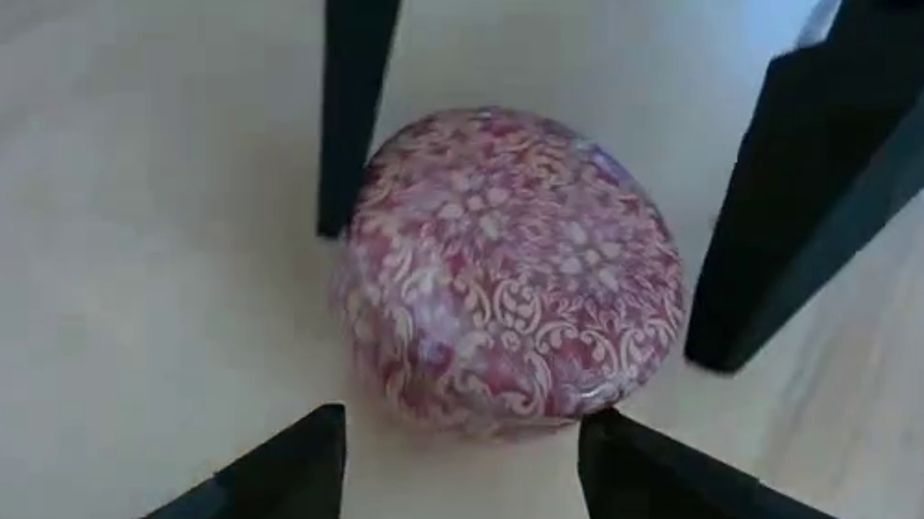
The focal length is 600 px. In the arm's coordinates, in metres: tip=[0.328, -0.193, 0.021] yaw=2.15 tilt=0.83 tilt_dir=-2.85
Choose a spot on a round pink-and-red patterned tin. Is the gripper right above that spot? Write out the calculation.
Round pink-and-red patterned tin: at (512, 263)
Where the gripper would land: (443, 430)
Error right in the image: about 0.005 m
Error up in the image: about 0.023 m
Image right, in the arm's axes = (cos(yaw), sin(yaw)) = (cos(2.15), sin(2.15)) = (-0.547, 0.837)
Image up, in the arm's axes = (-sin(yaw), cos(yaw)) = (-0.837, -0.547)
Move = error right * image right + error up * image up = 0.005 * (-0.547, 0.837) + 0.023 * (-0.837, -0.547) = (-0.022, -0.008) m
Goal = tip + move = (0.328, -0.193) + (-0.022, -0.008) = (0.306, -0.201) m
Distance to move = sqrt((-0.022)^2 + (-0.008)^2) = 0.023 m
Lined up (within 0.02 m)? 0.023 >= 0.02, so no
